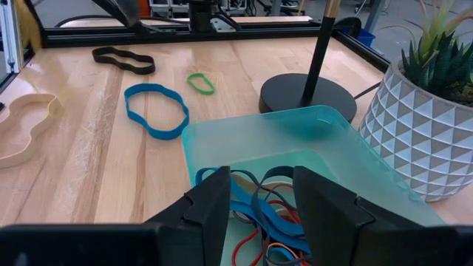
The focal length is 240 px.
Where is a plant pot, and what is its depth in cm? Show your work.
Position in the image: (416, 128)
Edge pixels: (398, 173), (446, 100)
Apparent span = √((446 - 398)² + (173 - 100)²) = 87 px
Real span ≈ 8.9 cm
Depth = focal length · real span / apparent span = 240 · 8.9 / 87 = 24.6 cm
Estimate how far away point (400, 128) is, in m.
0.243
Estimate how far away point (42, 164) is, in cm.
28.8
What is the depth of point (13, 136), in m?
0.320
